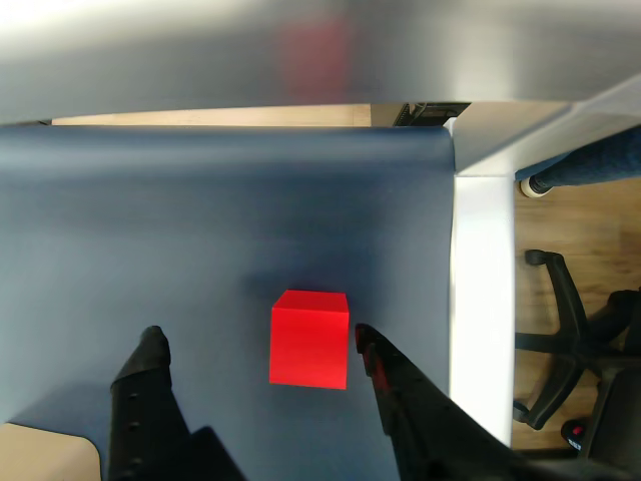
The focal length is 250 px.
1. If I drew a straight line from the point at (x=160, y=273) to the point at (x=269, y=288), how long would it be, in cm? No need to be exact. Format: JSON
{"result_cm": 7}
2. In this picture, how far from the camera is the point at (x=324, y=273), in cm? No need to be exact. Format: JSON
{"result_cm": 17}
3. Has the point at (x=354, y=285) got more than 7 cm of space between it and the camera? Format: JSON
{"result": true}
4. I'm checking: the point at (x=150, y=278) further than 7 cm from the camera? Format: JSON
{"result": true}
5. How far apart are the point at (x=354, y=285) and the point at (x=150, y=278) in real space, point to point, in cm? No need to be exact. Format: JSON
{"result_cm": 14}
